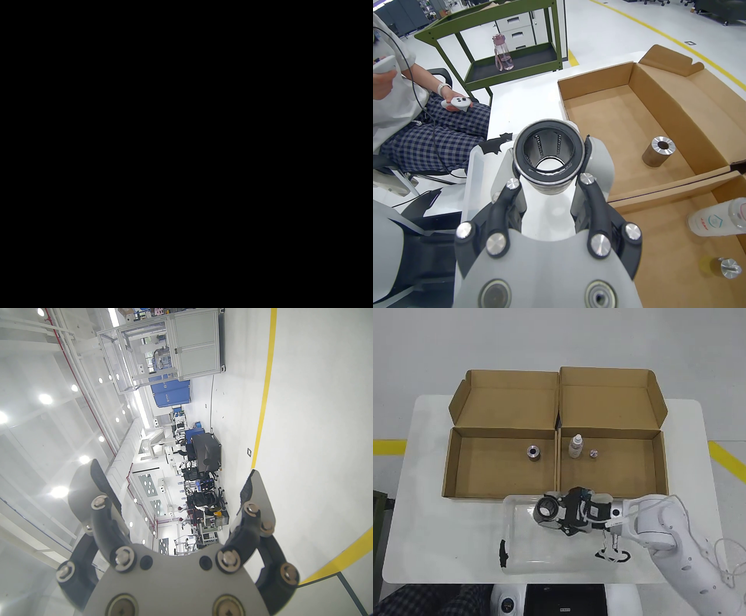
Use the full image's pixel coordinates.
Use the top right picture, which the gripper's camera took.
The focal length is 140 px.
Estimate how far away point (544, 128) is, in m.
0.115
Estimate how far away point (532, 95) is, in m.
0.473
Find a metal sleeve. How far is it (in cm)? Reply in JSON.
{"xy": [547, 184], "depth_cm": 9.8}
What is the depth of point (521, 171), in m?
0.100
